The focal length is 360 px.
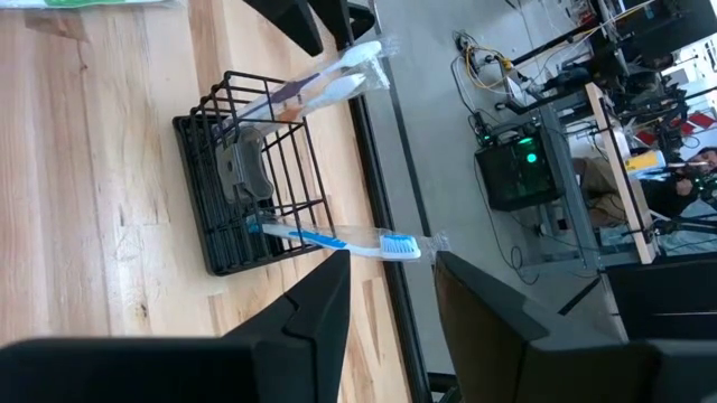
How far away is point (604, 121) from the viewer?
2439 millimetres

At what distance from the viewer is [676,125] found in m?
2.90

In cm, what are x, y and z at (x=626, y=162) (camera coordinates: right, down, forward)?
(185.4, -28.1, 250.1)

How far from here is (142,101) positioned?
1.091 ft

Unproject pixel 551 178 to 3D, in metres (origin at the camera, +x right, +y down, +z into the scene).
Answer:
(1.411, -0.182, 2.655)

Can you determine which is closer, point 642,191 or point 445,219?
point 445,219

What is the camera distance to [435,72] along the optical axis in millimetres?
2764

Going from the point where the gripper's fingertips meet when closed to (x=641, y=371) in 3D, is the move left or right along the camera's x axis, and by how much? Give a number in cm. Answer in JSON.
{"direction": "right", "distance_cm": 1.9}

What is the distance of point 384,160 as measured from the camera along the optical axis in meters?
2.04

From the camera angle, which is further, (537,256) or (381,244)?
(537,256)

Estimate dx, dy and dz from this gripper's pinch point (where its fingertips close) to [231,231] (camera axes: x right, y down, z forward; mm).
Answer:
(-126, 7, 221)

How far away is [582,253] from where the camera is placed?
2.77 meters

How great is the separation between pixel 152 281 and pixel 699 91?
4.23 m

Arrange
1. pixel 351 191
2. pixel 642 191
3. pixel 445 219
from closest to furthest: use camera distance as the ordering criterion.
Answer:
pixel 351 191 → pixel 445 219 → pixel 642 191

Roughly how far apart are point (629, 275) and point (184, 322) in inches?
146.32

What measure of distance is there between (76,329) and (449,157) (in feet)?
8.24

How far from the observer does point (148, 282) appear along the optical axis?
0.30 meters

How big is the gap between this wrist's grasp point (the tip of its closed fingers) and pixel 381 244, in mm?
162

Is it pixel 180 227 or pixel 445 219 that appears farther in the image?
pixel 445 219

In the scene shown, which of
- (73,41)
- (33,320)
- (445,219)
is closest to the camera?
(33,320)

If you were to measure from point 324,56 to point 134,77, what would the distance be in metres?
0.27

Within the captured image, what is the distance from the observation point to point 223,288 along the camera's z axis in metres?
0.34

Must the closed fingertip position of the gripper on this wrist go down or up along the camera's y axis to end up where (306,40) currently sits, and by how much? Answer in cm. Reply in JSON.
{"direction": "up", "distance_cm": 13.4}

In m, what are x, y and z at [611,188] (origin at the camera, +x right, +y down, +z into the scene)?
(1.960, -0.115, 2.812)

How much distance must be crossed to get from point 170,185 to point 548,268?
3.24m

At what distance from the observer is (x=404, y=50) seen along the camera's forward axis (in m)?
2.51
